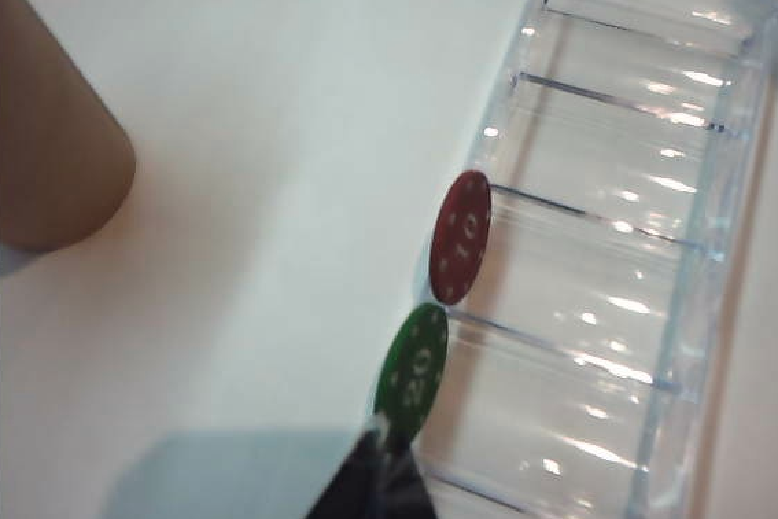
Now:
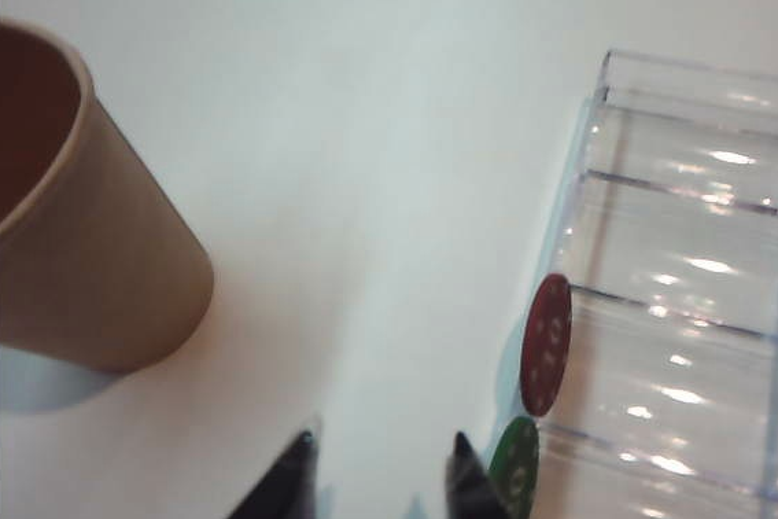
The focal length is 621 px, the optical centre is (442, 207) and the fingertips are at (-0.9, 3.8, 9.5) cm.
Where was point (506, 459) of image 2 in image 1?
[408, 339]
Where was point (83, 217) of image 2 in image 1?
out of view
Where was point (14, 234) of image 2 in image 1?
out of view
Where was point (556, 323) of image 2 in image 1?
[471, 218]
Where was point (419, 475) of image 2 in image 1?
[332, 357]
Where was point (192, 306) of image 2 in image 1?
[111, 191]
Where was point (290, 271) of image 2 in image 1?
[213, 162]
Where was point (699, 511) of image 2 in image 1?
[595, 396]
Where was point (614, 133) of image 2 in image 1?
[551, 38]
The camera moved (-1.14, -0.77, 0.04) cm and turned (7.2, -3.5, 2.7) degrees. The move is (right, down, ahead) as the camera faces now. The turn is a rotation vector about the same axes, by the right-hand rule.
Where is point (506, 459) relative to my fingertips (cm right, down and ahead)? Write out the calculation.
Same point in image 1: (408, 339)
Lens distortion: small
Corrected for the turn = (408, 339) rotated by (-7.2, 3.5, -2.7) degrees = (454, 424)
Parallax in x = 454 - 506 = -52 px
Pixels from centre = 454 - 442 = 12 px
Depth = (focal length * move right - pixels from centre * move ahead) / parallax = (621 * (-1.14) - 12 * 0.04) / (-52) = (-707.94 - 0.48) / (-52) = -708.42 / (-52) = 13.6 cm
Right of the camera = (x - centre x) * depth / focal length = (506 - 442) * 13.6 / 621 = 1.4 cm
Down from the camera = (y - centre y) * depth / focal length = (459 - 207) * 13.6 / 621 = 5.5 cm
Offset = (right, down, depth) - fingertips = (1.4, 5.5, 13.6) - (-0.9, 3.8, 9.5) = (2.3, 1.7, 4.1) cm
Between the fingers? no
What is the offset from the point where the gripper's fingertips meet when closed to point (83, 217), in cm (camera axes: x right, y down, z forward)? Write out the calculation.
Same point in image 1: out of view, so can't triangulate
Depth: about 13.5 cm
Right of the camera = (x - centre x) * depth / focal length = (83 - 442) * 13.5 / 621 = -7.8 cm
Down from the camera = (y - centre y) * depth / focal length = (217 - 207) * 13.5 / 621 = 0.2 cm
Offset = (right, down, depth) - fingertips = (-7.8, 0.2, 13.5) - (-0.9, 3.8, 9.5) = (-6.9, -3.6, 4.0) cm
Between the fingers? no
